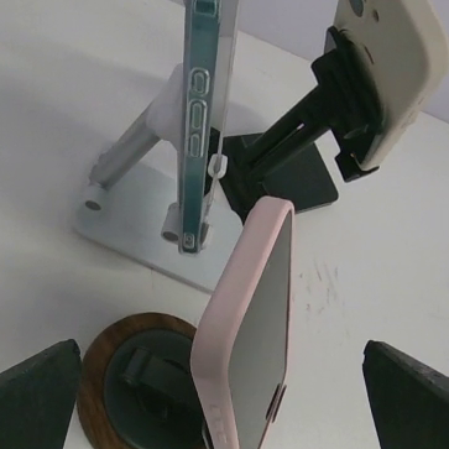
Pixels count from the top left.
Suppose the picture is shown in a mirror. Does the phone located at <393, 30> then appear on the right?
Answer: no
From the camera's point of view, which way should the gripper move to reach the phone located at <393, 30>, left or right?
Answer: right
